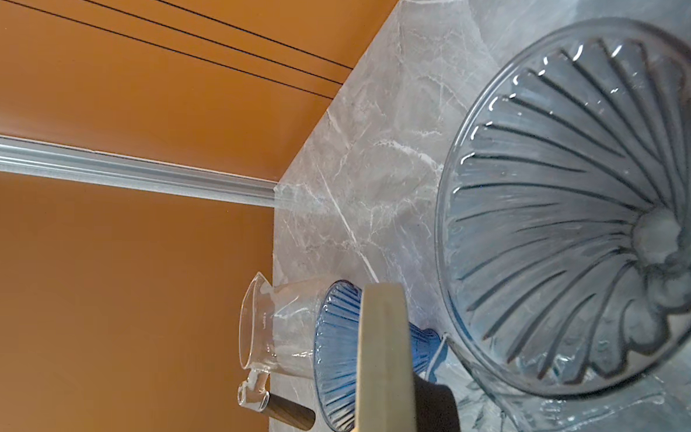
Work out how far the spot at pixel <60, 325> is from the camera's viewpoint. approximately 70.6 cm
Depth estimate for the spot at pixel <10, 112>, please. approximately 68.2 cm
How far from the camera would you say the spot at pixel <484, 396> is? approximately 24.0 cm
The spot at pixel <541, 181> vs the spot at pixel <461, 3>, which is nearer the lens? the spot at pixel <541, 181>
Calculate the distance from the spot at pixel <10, 112> to the spot at pixel <111, 61>. approximately 23.1 cm
Camera-to-spot at pixel <111, 61> range? approximately 57.4 cm
